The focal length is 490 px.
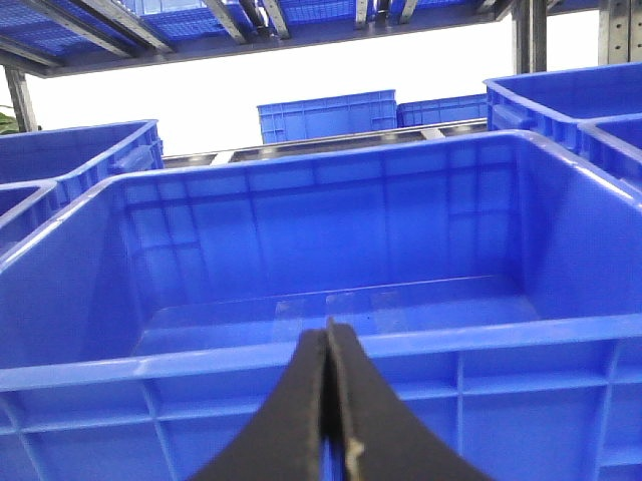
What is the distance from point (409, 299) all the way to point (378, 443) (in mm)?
466

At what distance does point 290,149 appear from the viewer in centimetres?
119.6

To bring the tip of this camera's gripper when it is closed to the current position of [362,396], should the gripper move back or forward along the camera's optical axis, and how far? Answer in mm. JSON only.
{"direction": "back", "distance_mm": 34}

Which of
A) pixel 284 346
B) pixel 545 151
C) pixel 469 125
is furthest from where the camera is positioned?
pixel 469 125

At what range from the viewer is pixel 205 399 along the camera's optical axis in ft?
0.745

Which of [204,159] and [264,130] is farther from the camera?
[264,130]

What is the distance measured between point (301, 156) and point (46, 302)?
262 millimetres

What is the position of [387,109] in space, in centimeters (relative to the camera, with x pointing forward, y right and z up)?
(156.2, 22.0, 37.7)

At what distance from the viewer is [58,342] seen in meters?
0.381

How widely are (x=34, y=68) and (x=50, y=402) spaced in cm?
228.1

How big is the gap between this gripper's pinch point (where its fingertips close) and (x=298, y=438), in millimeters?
46

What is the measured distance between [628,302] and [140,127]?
0.737 meters

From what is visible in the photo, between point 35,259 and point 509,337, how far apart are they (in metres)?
0.331

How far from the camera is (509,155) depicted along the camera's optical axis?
0.492 m

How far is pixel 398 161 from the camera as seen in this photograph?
496 millimetres

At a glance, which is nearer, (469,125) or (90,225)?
(90,225)

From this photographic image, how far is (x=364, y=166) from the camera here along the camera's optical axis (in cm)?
49.8

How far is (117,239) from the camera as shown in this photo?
0.499m

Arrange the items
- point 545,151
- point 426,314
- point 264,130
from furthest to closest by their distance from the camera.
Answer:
point 264,130 > point 426,314 > point 545,151

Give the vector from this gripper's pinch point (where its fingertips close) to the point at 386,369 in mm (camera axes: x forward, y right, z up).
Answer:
(102, 27, -30)

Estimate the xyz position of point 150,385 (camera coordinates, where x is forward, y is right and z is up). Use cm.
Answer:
(22.2, -7.5, -7.0)

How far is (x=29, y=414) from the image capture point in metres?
0.229

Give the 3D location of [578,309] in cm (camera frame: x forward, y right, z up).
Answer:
(39.1, 20.5, -6.3)

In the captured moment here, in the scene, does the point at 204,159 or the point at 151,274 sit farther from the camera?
the point at 204,159

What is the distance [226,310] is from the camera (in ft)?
1.801

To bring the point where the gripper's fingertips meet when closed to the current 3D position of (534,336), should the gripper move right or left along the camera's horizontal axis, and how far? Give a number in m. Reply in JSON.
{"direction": "right", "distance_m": 0.087}
